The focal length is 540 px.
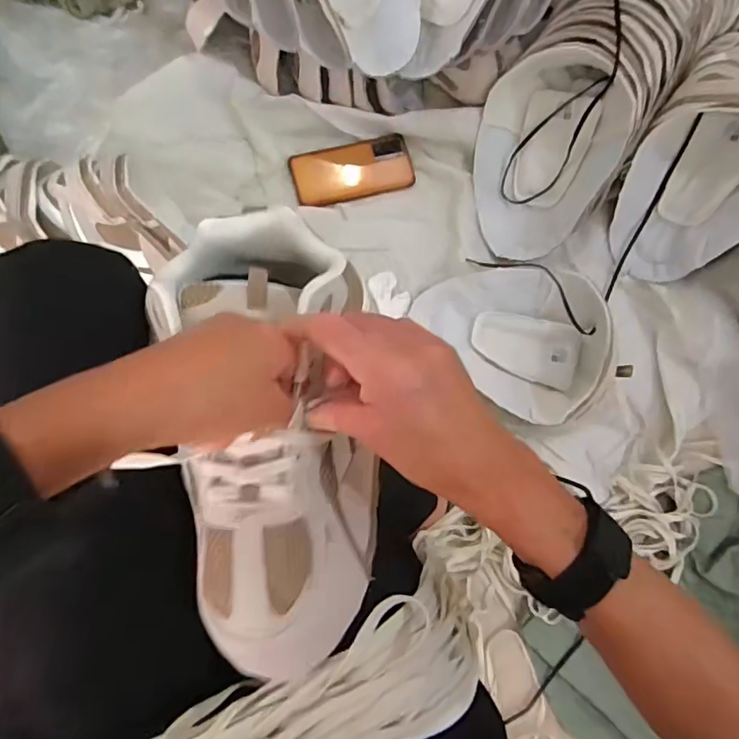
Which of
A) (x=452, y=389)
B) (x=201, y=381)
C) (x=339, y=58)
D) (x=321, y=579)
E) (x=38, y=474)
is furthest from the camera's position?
(x=339, y=58)

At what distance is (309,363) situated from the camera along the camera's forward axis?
0.301 meters

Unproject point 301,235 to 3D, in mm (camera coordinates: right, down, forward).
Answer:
(-43, -85, 346)

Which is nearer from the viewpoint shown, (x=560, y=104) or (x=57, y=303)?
(x=57, y=303)

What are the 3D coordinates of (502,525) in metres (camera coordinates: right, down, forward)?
(0.065, 0.076, 0.265)

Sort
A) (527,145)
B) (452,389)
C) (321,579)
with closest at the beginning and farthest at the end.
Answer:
(452,389) < (321,579) < (527,145)

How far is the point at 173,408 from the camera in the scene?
0.728 feet

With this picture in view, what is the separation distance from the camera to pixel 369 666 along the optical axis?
310 millimetres

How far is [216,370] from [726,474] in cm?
77.0

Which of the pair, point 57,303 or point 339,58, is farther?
point 339,58

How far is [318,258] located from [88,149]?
1.646ft

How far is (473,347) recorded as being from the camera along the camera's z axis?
0.719 m

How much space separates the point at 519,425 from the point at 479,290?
0.184 metres

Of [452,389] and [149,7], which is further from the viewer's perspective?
[149,7]

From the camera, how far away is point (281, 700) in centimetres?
30.5

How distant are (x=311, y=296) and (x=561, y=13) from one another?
61.8cm

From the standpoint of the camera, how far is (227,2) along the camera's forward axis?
635 mm

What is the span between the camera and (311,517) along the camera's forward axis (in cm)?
31.2

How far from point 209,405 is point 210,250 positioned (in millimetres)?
149

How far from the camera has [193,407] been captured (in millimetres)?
228

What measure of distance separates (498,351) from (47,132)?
2.028 ft

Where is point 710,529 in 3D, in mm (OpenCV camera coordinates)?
(452, 213, 720)

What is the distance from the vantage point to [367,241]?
731mm
